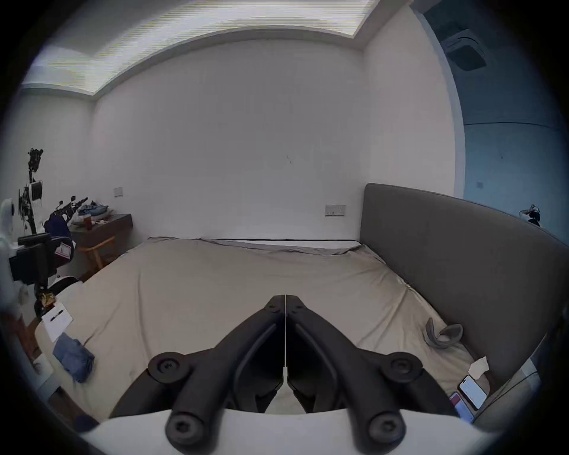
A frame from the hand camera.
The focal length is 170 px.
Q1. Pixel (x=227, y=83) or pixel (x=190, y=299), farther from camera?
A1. pixel (x=227, y=83)

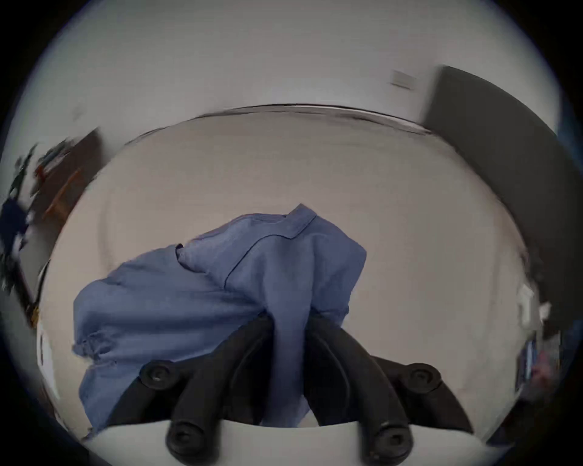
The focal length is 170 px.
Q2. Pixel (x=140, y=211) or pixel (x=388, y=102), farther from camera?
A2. pixel (x=388, y=102)

